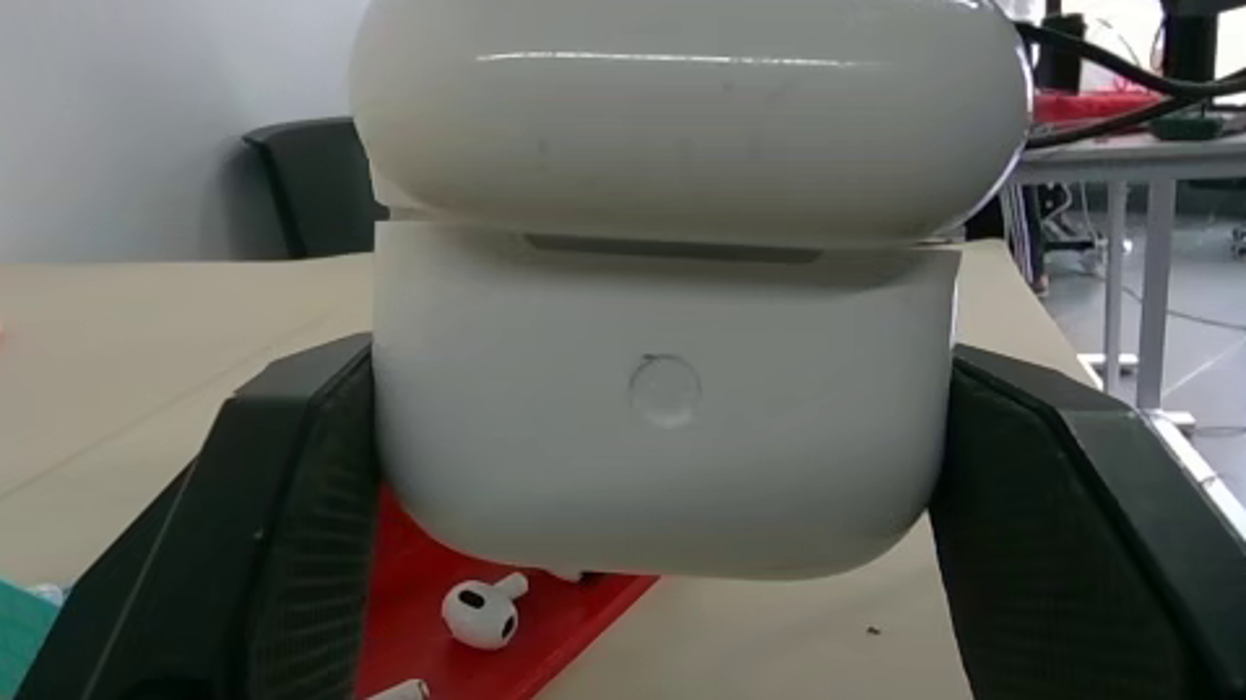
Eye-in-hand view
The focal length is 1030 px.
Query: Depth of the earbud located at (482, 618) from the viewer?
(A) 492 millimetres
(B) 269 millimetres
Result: (B) 269 millimetres
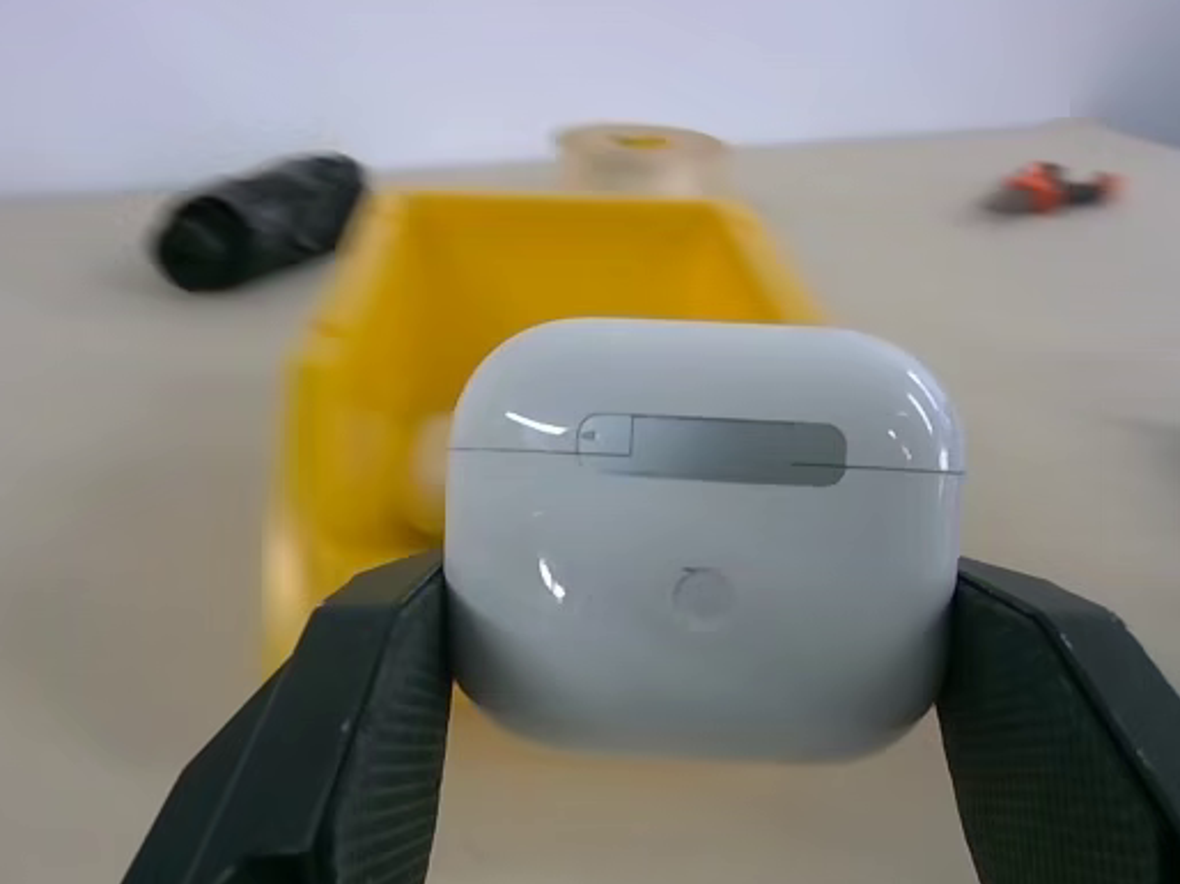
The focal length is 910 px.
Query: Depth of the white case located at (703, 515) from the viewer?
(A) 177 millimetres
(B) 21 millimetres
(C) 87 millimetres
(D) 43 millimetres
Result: (C) 87 millimetres
